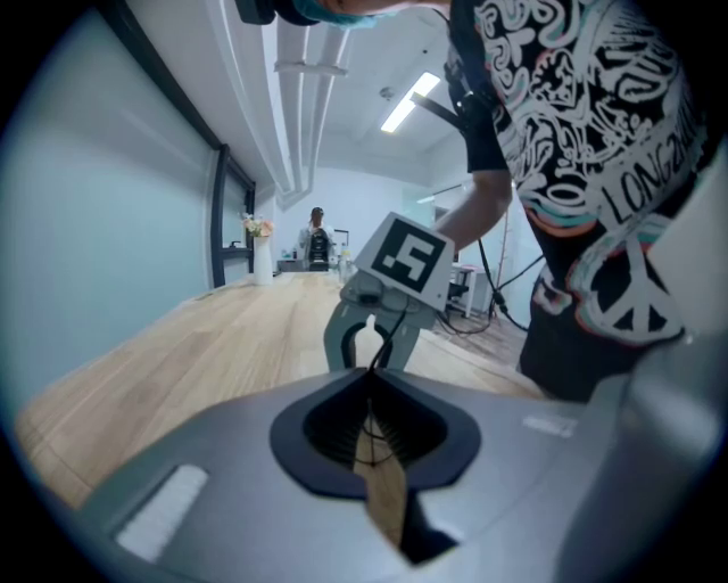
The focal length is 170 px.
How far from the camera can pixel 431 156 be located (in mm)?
3485

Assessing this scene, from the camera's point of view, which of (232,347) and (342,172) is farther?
(342,172)

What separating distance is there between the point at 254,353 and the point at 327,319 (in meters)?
0.199

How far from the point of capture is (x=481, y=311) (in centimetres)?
262.8

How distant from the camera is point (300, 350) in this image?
10.93 inches

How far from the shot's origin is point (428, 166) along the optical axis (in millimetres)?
3710

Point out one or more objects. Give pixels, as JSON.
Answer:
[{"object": "white peace sign", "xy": [634, 306]}]

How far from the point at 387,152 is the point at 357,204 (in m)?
1.520

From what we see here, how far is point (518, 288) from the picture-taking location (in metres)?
2.124

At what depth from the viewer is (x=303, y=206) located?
3.067 metres

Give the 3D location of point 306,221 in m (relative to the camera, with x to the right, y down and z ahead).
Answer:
(-1.174, -1.240, 3.125)

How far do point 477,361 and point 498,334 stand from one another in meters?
2.315

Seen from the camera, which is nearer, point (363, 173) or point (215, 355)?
point (215, 355)

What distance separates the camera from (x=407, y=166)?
3566 mm

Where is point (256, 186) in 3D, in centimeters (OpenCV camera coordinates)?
(-150.4, -134.9, 191.0)

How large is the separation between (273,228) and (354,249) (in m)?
2.774

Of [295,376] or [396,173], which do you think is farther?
[396,173]

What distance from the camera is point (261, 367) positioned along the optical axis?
218 millimetres
